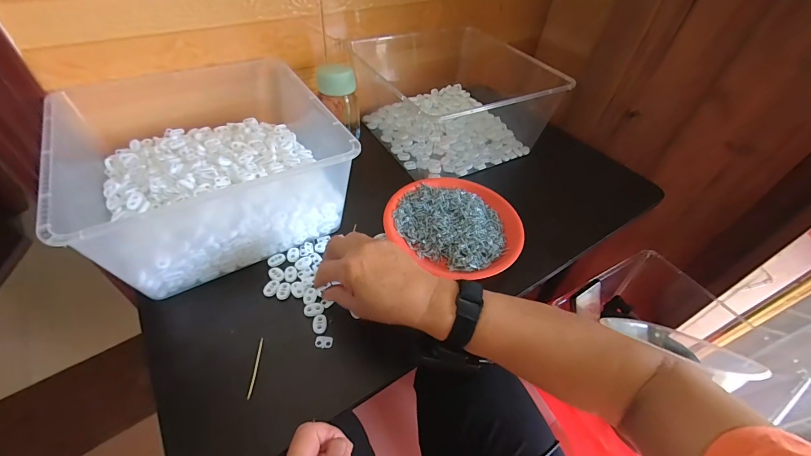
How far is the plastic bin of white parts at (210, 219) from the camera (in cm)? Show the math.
Endpoints: (40, 150), (361, 150)
Real size ≈ 44.3 cm
Size in the image = 361 − 40 = 321 px
Focal length ≈ 350 px
Distance = focal length × real size / size in the image = 350 × 44.3 / 321 = 48.3 cm
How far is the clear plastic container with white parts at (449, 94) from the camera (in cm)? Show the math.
Endpoints: (357, 87), (574, 87)
Real size ≈ 42.7 cm
Size in the image = 574 − 357 = 217 px
Distance = focal length × real size / size in the image = 350 × 42.7 / 217 = 68.9 cm
